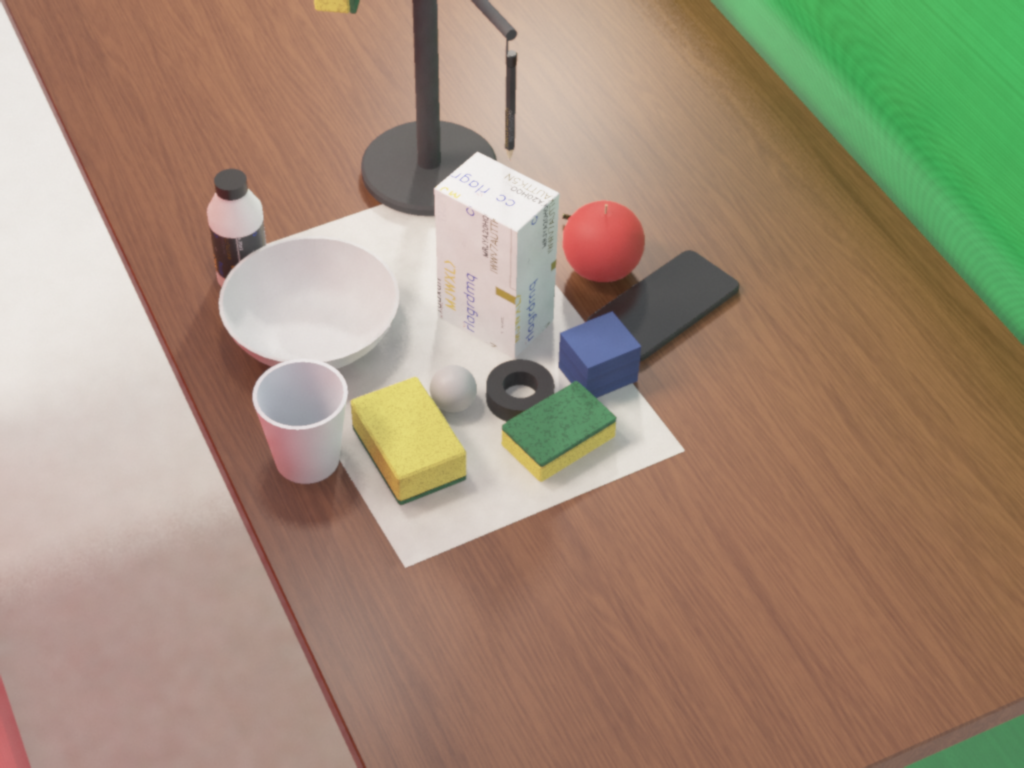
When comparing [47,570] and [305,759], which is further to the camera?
[47,570]

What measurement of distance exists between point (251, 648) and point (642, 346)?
109.1 centimetres

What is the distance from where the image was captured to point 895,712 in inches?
55.10

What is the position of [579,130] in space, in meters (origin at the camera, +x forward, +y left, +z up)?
(1.870, -0.071, 0.267)

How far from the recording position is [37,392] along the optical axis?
2851mm

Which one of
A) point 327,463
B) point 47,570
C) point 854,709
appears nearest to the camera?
point 854,709

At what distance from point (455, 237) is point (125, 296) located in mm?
1535

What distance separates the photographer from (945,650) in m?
1.439

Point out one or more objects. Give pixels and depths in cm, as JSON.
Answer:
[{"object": "pencil", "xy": [510, 102], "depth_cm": 156.8}, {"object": "bowl", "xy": [309, 301], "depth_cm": 168.7}]

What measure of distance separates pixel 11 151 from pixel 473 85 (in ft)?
5.222

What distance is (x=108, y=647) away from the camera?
252.8 centimetres

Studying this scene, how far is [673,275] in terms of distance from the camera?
171.3 cm

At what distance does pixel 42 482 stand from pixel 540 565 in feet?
4.740

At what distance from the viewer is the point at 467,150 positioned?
1.823m

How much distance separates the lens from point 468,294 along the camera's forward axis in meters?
1.629

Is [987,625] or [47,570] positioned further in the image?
[47,570]

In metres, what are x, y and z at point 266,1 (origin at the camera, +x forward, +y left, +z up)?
(2.014, 0.279, 0.435)

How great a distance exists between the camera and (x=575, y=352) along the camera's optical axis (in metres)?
1.590
